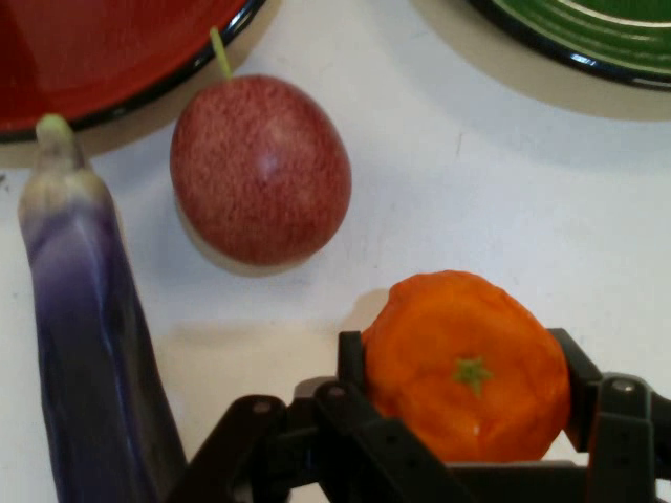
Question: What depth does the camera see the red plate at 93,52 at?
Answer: About 26.1cm

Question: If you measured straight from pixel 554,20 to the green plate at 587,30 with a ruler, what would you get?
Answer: About 1.4cm

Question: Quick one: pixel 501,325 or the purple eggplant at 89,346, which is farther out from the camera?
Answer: The purple eggplant at 89,346

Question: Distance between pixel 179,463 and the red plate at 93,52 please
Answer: About 16.7cm

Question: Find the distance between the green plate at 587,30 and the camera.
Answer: About 24.7cm

